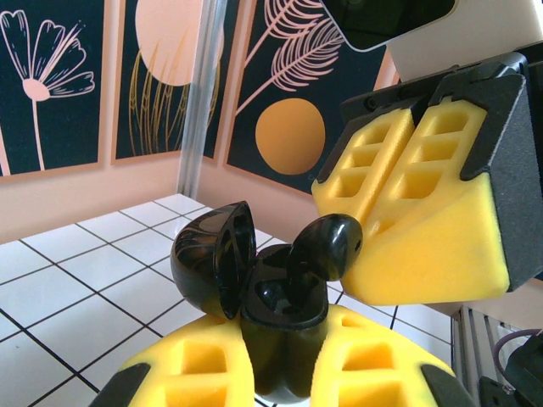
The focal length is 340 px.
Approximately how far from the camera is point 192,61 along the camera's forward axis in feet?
2.63

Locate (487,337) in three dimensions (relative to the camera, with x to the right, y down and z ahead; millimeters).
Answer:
(402, 243, 613)

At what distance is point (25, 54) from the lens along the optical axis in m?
0.49

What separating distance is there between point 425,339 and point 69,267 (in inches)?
23.55

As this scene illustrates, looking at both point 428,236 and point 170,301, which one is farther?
point 170,301

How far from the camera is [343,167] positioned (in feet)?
0.37

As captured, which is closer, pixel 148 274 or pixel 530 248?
pixel 530 248

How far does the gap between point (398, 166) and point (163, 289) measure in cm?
50.5

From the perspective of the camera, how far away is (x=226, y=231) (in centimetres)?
9.1

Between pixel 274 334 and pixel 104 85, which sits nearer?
pixel 274 334

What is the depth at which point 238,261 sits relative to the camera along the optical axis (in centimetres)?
9.4

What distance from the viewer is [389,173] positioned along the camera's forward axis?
103mm

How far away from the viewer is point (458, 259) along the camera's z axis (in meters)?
0.08

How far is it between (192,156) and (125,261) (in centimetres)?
39.5

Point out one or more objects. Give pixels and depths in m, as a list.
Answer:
- black earbud [327,246]: 0.075 m
- open black charging case [271,309]: 0.084 m
- glossy black case [213,264]: 0.081 m

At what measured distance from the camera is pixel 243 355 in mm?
74

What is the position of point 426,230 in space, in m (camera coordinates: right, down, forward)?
(0.037, 0.006, 0.079)

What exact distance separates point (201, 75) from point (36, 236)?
20.00 inches
